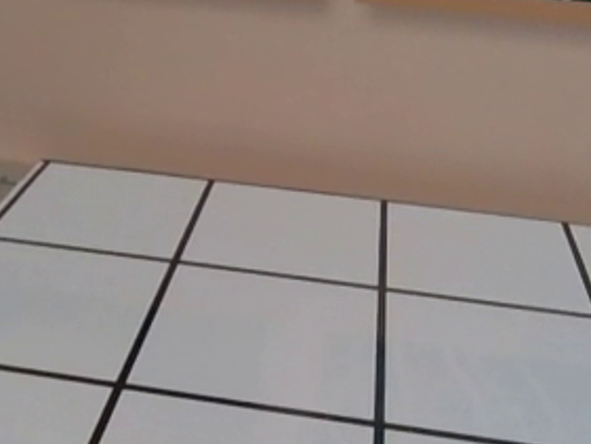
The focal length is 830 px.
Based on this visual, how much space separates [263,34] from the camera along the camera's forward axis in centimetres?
47.2

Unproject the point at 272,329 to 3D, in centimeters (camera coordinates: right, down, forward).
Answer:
(-1.0, 4.7, 36.0)

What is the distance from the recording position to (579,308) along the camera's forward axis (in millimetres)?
399

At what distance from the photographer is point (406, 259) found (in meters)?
0.427

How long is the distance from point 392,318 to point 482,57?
0.167 m

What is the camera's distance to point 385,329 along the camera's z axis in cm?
36.8

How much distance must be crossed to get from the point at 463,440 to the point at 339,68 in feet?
0.785

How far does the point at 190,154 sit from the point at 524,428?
0.881 ft

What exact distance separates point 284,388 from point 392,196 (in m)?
0.206

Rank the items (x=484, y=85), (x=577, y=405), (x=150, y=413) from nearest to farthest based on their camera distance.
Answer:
(x=150, y=413) → (x=577, y=405) → (x=484, y=85)

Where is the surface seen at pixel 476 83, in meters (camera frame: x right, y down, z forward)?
(0.096, -0.073, 0.473)

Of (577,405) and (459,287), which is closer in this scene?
(577,405)

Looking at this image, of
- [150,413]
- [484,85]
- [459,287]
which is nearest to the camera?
[150,413]

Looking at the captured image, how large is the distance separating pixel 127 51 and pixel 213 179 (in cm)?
8.9

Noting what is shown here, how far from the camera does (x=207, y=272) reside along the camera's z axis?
0.398m

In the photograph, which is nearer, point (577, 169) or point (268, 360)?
point (268, 360)

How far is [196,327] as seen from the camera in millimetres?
354

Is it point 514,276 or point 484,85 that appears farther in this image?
point 484,85

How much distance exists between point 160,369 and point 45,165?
0.705ft

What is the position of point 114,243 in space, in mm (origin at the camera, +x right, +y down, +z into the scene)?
(-91, 11, 416)

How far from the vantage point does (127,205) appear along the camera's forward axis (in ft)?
1.489

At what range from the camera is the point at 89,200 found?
45.5cm

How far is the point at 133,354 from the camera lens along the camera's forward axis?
332 mm
